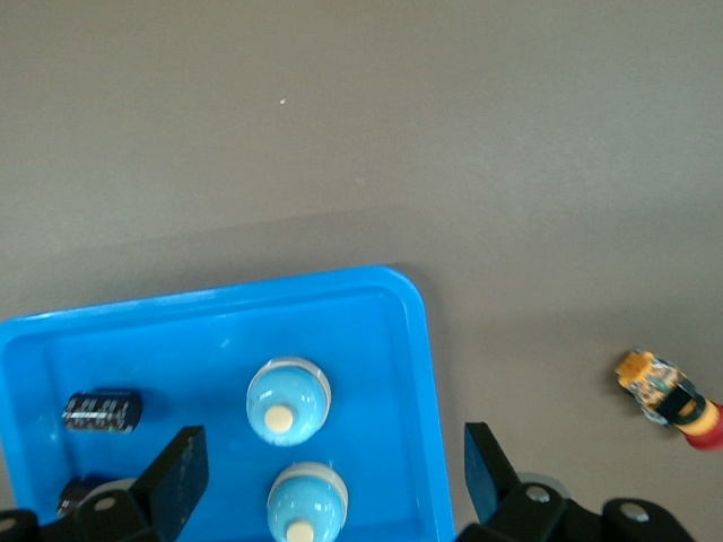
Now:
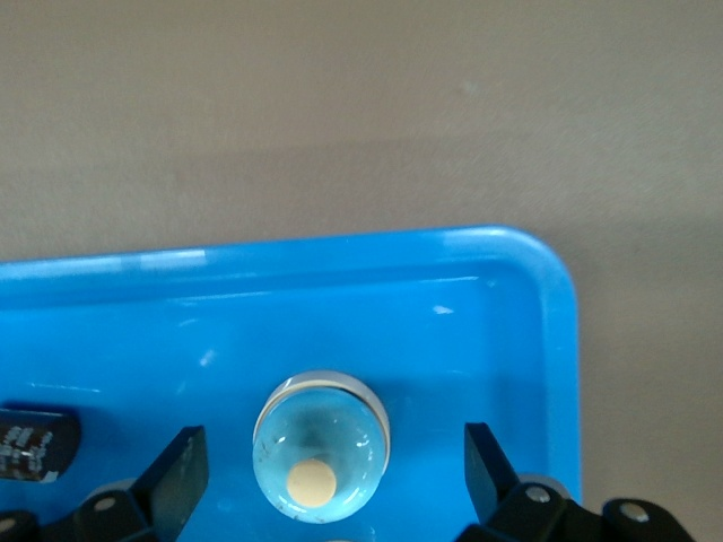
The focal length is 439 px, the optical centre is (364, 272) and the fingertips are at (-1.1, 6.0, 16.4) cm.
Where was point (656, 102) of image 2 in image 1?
[476, 183]
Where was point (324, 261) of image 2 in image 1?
[279, 293]
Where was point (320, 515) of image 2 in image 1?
[286, 440]
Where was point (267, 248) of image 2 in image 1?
[246, 288]
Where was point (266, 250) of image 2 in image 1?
[246, 288]
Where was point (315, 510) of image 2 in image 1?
[282, 437]
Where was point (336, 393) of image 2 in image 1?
[293, 368]
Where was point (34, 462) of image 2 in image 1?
[120, 420]
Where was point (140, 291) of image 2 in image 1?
[175, 315]
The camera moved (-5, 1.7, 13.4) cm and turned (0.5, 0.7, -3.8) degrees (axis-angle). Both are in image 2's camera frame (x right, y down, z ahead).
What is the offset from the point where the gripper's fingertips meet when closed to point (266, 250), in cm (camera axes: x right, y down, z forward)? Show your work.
Same point in image 1: (246, 288)
Lens distortion: small
Corrected for the turn = (246, 288) rotated by (-0.5, -0.7, 3.8) degrees = (239, 284)
Disparity in y = 284 - 250 = 34 px
Pixels from centre = 284 - 272 = 12 px
Depth = (focal length × move down - pixels from centre × move ahead) / disparity = (439 × 1.7 - 12 × 13.4) / 34 = (746.3 - 160.8) / 34 = 585.5 / 34 = 17.2 cm
Right of the camera = (x - centre x) × depth / focal length = (266 - 364) × 17.2 / 439 = -3.8 cm
Down from the camera = (y - centre y) × depth / focal length = (250 - 272) × 17.2 / 439 = -0.9 cm
Offset = (right, down, depth) - fingertips = (-3.8, -0.9, 17.2) - (-1.1, 6.0, 16.4) = (-2.7, -6.9, 0.8) cm
If I closed now, would that point be between the fingertips? no
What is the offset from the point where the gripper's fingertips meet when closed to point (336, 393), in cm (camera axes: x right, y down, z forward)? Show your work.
Same point in image 1: (293, 368)
Lens distortion: small
Corrected for the turn = (293, 368) rotated by (-0.5, -0.7, 3.8) degrees = (281, 367)
Disparity in x = 281 - 336 = -55 px
Pixels from centre = 281 - 364 = -83 px
Depth = (focal length × move right - pixels from centre × move ahead) / disparity = (439 × (-5) - (-83) × 13.4) / (-55) = (-2195 - (-1112.2)) / (-55) = -1082.8 / (-55) = 19.7 cm
Right of the camera = (x - centre x) × depth / focal length = (336 - 364) × 19.7 / 439 = -1.3 cm
Down from the camera = (y - centre y) × depth / focal length = (393 - 272) × 19.7 / 439 = 5.4 cm
Offset = (right, down, depth) - fingertips = (-1.3, 5.4, 19.7) - (-1.1, 6.0, 16.4) = (-0.2, -0.6, 3.3) cm
If I closed now, would that point be between the fingertips? no
